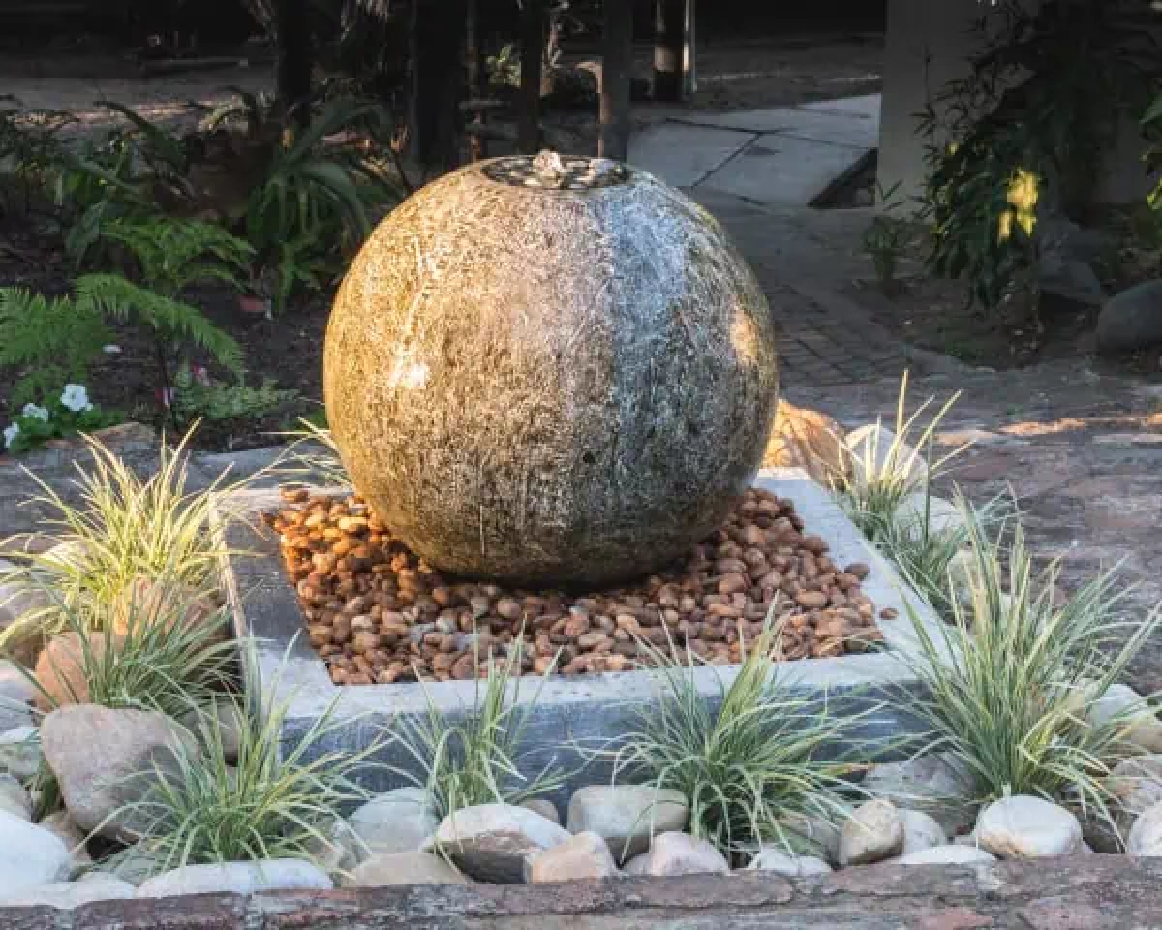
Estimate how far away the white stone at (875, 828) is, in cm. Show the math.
Edge pixels: (839, 833), (905, 833)
Physical span ≈ 13.5 cm
Span in pixels = 905 − 839 = 66 px
Focal length ≈ 1840 px
Depth = focal length × physical span / span in pixels = 1840 × 13.5 / 66 = 376.4 cm
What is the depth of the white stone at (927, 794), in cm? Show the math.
Edge pixels: (873, 764), (974, 819)
Physical span ≈ 25.7 cm
Span in pixels = √((974 − 873)² + (819 − 764)²) = 115 px
Depth = focal length × physical span / span in pixels = 1840 × 25.7 / 115 = 411.2 cm
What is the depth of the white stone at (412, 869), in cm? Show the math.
Edge pixels: (342, 884), (468, 880)
Physical span ≈ 24.9 cm
Span in pixels = √((468 − 342)² + (884 − 880)²) = 126 px
Depth = focal length × physical span / span in pixels = 1840 × 24.9 / 126 = 363.6 cm
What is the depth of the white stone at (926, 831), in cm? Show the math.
Edge pixels: (903, 837), (947, 837)
Physical span ≈ 9.3 cm
Span in pixels = 947 − 903 = 44 px
Depth = focal length × physical span / span in pixels = 1840 × 9.3 / 44 = 388.9 cm
